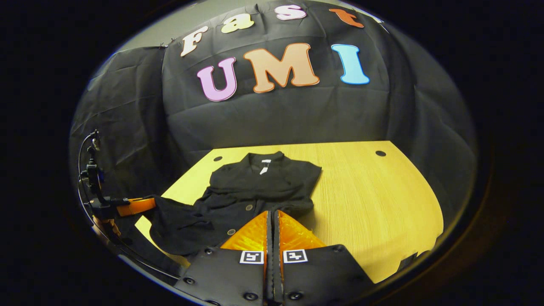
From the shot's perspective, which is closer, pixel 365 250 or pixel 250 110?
pixel 365 250

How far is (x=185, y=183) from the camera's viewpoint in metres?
0.60

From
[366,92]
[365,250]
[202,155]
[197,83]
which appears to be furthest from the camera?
[202,155]

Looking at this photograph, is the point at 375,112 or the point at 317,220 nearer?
the point at 317,220

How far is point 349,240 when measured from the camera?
233 millimetres

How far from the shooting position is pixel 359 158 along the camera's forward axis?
512 mm

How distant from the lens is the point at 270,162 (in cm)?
61.9

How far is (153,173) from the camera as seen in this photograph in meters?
0.84

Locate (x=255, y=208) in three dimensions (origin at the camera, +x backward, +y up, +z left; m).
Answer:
(-0.372, -0.130, 0.038)

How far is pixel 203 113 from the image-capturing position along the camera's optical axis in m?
0.82

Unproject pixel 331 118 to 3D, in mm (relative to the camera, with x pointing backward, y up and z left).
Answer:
(-648, 287, -331)

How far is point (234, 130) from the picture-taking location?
0.85 metres

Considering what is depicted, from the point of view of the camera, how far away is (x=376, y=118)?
552 mm

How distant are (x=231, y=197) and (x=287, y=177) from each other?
8.40 inches

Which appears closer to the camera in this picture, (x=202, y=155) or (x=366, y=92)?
(x=366, y=92)

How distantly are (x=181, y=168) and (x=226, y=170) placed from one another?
797mm

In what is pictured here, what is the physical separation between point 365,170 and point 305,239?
481mm

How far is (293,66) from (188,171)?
872 millimetres

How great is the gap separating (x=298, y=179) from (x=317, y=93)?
0.51m

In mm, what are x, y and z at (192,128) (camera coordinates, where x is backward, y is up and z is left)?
(-926, 325, 586)

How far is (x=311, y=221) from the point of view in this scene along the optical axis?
12.43 inches

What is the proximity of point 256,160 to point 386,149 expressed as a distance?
26.51 inches

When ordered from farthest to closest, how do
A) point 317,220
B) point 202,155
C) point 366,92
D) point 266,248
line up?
1. point 202,155
2. point 366,92
3. point 317,220
4. point 266,248
